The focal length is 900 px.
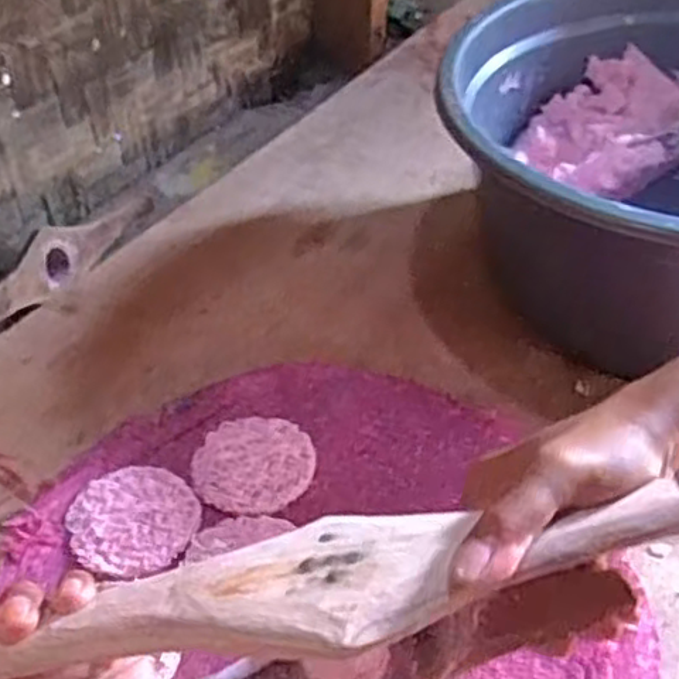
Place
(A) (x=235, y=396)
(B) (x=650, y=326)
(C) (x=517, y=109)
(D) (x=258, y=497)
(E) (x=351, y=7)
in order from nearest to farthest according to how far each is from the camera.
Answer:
1. (D) (x=258, y=497)
2. (A) (x=235, y=396)
3. (B) (x=650, y=326)
4. (C) (x=517, y=109)
5. (E) (x=351, y=7)

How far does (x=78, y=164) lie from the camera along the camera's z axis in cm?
99.0

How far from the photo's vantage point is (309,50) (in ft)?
4.05

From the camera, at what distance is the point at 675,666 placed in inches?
19.93

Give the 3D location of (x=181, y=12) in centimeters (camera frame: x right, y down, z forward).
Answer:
(-18.1, -37.6, 103.8)

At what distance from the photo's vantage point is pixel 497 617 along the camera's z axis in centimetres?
39.8

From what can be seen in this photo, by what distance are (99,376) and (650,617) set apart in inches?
16.75

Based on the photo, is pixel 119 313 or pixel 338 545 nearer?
pixel 338 545

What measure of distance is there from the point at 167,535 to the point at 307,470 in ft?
0.33

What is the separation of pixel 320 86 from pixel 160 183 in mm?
311

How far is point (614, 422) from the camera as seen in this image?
383mm

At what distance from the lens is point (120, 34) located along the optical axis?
974 mm

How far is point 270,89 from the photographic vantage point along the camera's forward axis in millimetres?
1197

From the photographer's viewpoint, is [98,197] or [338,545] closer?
[338,545]

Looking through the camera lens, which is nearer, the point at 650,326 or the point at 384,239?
the point at 650,326

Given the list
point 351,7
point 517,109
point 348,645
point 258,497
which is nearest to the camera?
point 348,645

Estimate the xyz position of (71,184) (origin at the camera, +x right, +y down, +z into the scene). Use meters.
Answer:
(-0.292, -0.169, 0.992)

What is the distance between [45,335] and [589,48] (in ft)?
1.83

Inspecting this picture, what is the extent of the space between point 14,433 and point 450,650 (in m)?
0.39

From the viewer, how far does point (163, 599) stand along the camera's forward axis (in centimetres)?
35.1

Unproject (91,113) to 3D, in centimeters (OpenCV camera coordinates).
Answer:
(-26.8, -24.4, 98.3)

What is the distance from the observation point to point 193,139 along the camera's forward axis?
3.650 ft

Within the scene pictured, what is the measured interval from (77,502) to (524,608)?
1.039 ft
